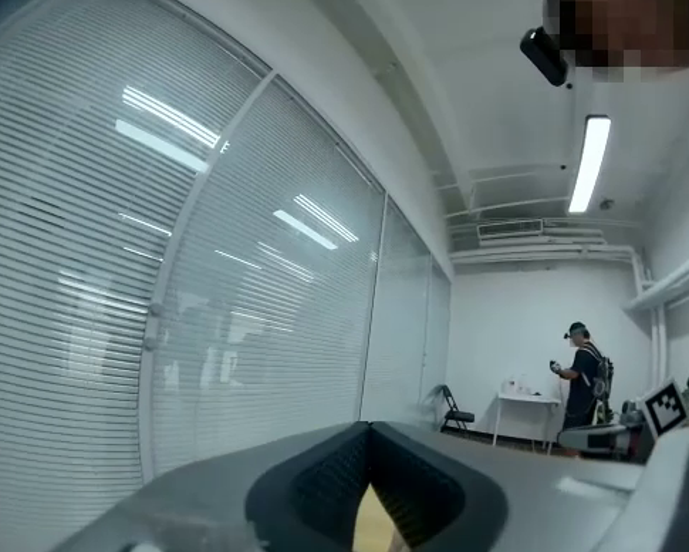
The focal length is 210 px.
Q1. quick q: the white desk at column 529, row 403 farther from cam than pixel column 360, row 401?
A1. Yes

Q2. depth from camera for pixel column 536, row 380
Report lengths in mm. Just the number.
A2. 2061

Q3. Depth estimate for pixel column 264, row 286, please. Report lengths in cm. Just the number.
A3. 87.2

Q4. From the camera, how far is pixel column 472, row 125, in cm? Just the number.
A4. 190.0

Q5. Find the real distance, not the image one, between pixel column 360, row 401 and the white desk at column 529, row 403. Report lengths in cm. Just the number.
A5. 263.6

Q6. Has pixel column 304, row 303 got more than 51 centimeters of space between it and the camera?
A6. Yes

